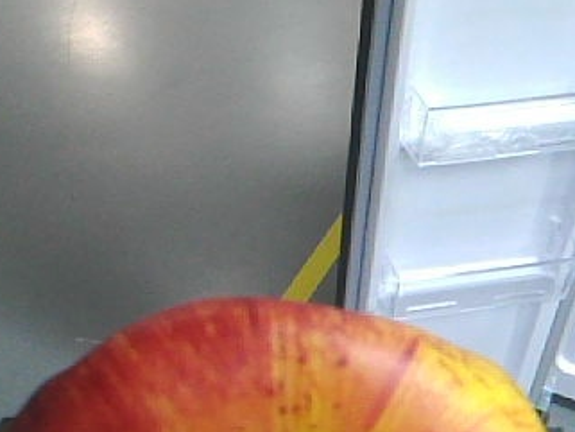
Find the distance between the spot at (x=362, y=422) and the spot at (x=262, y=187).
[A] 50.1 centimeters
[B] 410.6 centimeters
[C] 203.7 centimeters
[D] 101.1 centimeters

C

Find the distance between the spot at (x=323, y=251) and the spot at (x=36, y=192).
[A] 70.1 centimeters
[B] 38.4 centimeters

A

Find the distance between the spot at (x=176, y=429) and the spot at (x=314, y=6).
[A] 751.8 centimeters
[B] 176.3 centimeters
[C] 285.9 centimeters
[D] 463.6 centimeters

C

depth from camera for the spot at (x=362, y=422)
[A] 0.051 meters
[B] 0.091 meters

B

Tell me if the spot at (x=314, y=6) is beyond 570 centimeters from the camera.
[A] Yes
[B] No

B

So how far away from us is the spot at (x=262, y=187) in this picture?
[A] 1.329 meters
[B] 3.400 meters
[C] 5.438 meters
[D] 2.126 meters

D

